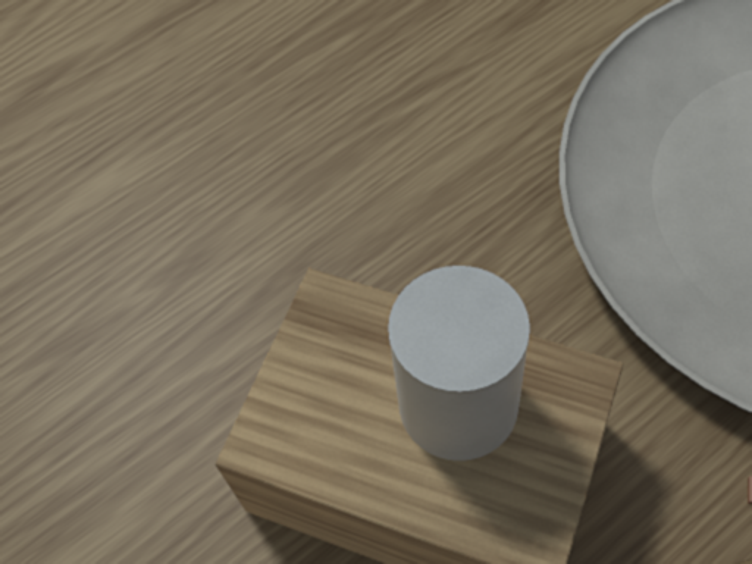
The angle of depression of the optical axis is 60°.
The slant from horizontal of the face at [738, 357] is 17°.
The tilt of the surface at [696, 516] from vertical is 90°.
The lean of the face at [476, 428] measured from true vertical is 0°.
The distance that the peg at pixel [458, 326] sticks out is 6 cm.
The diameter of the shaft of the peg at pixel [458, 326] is 4 cm.
